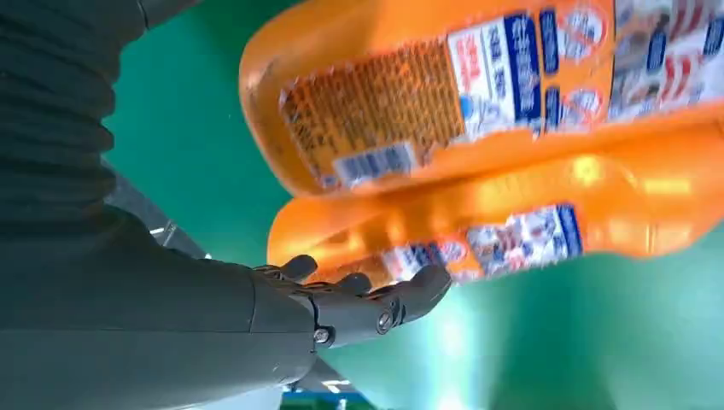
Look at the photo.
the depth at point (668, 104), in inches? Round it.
about 5 in
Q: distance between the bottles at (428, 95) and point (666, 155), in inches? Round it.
about 4 in
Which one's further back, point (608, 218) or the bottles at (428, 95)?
point (608, 218)
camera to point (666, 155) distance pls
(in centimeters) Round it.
about 15 cm
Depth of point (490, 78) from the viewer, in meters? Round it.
about 0.13 m
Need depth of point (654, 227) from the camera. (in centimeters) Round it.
about 16 cm
